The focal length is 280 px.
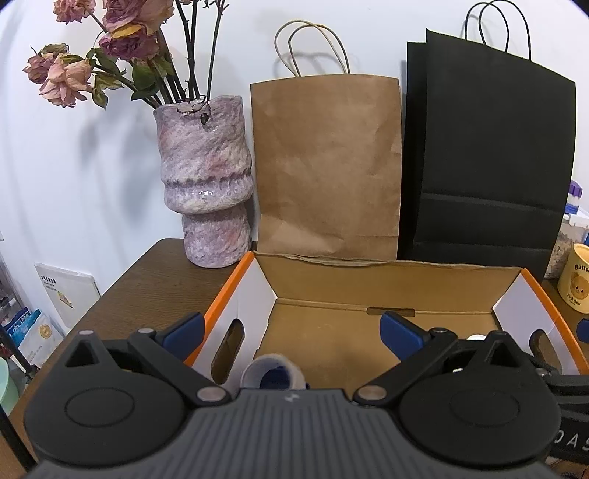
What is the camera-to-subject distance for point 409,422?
47mm

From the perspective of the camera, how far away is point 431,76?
23.6 centimetres

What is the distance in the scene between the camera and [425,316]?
292mm

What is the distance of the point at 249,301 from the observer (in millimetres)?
271

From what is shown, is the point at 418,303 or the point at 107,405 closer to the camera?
the point at 107,405

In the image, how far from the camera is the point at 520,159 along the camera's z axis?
0.811 ft

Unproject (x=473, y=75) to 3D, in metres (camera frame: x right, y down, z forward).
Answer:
(0.211, -0.198, 0.221)

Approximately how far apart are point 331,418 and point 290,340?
0.769ft

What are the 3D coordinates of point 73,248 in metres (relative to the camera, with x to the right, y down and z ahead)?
(-0.651, 0.006, 0.623)

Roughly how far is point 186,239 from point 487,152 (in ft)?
1.431

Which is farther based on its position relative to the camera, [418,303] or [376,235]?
[376,235]

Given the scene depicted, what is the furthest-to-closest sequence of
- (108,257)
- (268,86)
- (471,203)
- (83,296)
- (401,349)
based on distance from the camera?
1. (83,296)
2. (108,257)
3. (268,86)
4. (471,203)
5. (401,349)

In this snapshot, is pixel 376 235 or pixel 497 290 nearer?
pixel 497 290

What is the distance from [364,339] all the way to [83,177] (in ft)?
2.220

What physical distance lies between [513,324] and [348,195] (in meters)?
0.269

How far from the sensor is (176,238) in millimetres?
528

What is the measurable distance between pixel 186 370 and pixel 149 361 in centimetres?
1.3

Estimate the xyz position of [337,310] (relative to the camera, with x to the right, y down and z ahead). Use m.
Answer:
(0.051, 0.075, 0.313)

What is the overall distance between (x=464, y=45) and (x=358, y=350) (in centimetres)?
36.9

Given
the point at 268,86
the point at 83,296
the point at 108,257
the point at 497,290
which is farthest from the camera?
the point at 83,296

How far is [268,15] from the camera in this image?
309mm

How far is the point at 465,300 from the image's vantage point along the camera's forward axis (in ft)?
0.916

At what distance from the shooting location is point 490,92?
0.733 feet
